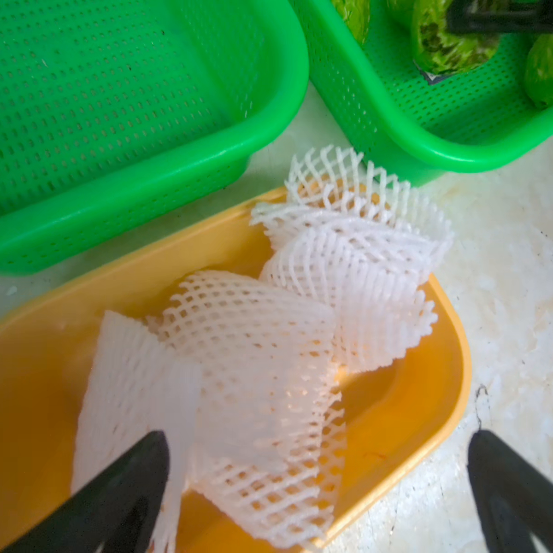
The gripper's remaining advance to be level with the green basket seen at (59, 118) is 19.8 centimetres.
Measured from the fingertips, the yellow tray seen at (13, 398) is 17.7 centimetres away.
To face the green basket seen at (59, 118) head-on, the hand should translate 19.6 centimetres to the left and 8.0 centimetres up.
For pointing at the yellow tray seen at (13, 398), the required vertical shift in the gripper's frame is down.
